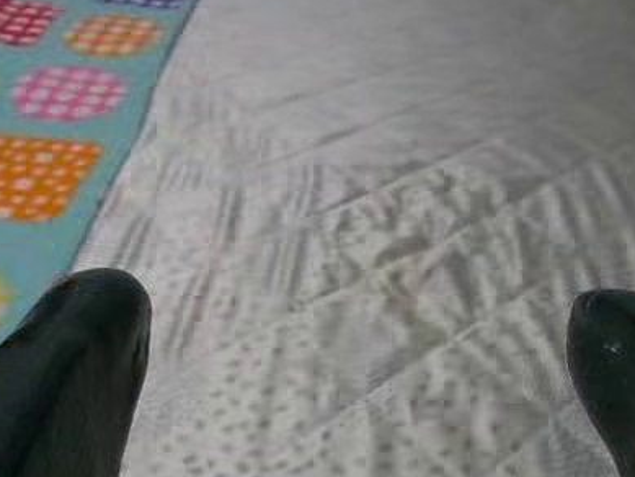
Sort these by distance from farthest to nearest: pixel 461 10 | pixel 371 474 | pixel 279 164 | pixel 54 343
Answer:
pixel 461 10, pixel 279 164, pixel 371 474, pixel 54 343

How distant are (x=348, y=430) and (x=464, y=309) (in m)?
0.161

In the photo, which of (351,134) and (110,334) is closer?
(110,334)

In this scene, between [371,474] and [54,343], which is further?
[371,474]

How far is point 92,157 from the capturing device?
0.675m

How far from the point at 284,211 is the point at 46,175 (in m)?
0.232

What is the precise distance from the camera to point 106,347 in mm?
82

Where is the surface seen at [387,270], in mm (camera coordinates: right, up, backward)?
(61, -29, -584)

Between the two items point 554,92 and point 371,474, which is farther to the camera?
point 554,92

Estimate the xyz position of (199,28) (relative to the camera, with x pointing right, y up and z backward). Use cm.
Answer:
(-16.1, 28.7, -93.0)

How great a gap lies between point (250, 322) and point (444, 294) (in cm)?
16.7

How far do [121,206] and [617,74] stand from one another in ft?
2.357

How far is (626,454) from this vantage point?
0.086 meters

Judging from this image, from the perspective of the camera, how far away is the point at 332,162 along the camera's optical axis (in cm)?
70.9

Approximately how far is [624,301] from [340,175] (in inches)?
23.87

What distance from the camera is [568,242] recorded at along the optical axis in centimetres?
63.8

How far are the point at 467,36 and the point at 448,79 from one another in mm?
155

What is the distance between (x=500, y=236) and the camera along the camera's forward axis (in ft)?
2.083

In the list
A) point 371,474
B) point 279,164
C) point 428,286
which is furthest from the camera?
point 279,164

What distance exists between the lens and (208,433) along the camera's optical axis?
442mm

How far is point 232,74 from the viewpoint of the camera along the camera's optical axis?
0.841 metres

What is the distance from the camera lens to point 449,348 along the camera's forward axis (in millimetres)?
519

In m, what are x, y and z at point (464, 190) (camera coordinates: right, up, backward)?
(0.151, 0.049, -0.689)
